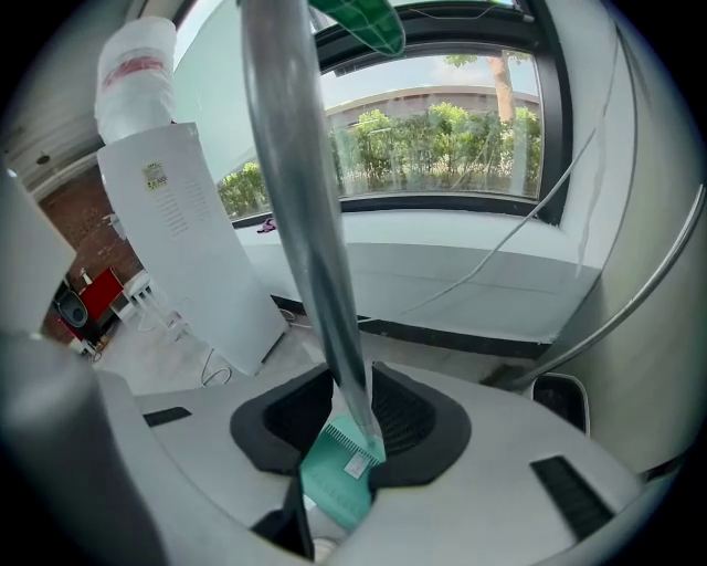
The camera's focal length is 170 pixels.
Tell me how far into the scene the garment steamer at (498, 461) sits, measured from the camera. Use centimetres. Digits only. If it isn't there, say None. None
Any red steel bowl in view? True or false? false
